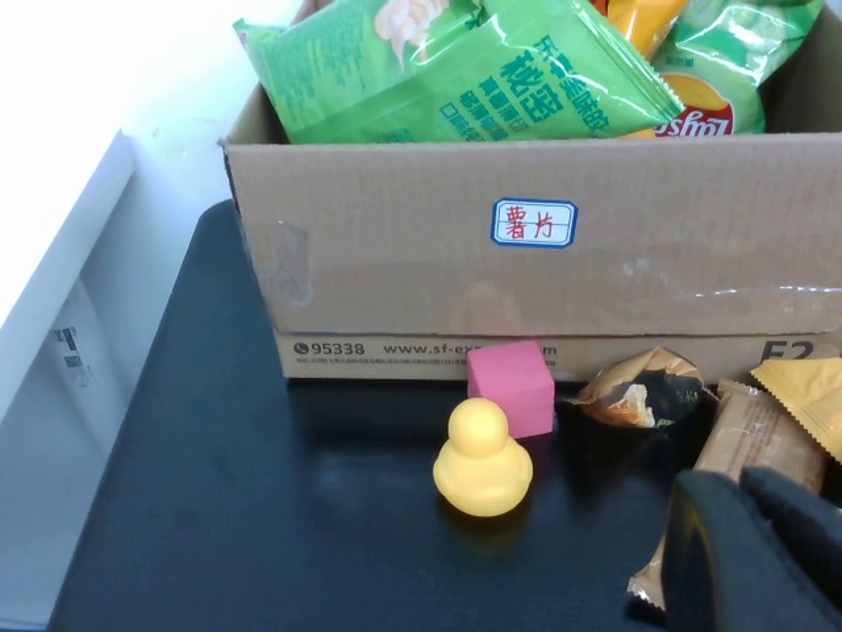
In this photo, with respect to the yellow duck seen at column 480, row 470, does the tan snack packet seen at column 755, row 433 appear left or right?
A. left
B. right
B.
Taking the pink cube seen at column 507, row 374 as reference, does the tan snack packet seen at column 755, row 433 lie to the right or left of it in the picture?
A. left
B. right
B.
Is the yellow duck seen at column 480, row 470 small enough across to fit between gripper fingers set to 3in?
A. Yes
B. No
A.
On the screen, to get to the yellow duck seen at column 480, row 470, which vertical direction does the pink cube seen at column 507, row 374 need to take?
A. up
B. down
B.
